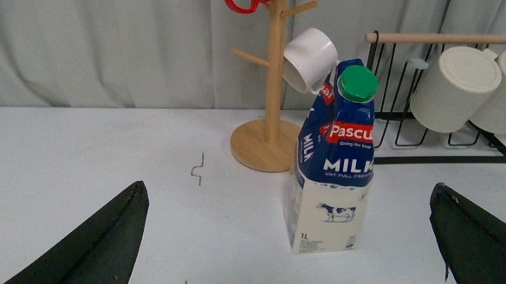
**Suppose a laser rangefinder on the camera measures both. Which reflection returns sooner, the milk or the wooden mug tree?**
The milk

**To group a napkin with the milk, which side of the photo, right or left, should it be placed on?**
Right

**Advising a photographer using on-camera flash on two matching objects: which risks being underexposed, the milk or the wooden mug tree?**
The wooden mug tree

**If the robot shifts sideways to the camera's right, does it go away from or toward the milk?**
Toward

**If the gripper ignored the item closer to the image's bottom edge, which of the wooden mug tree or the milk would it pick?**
The wooden mug tree

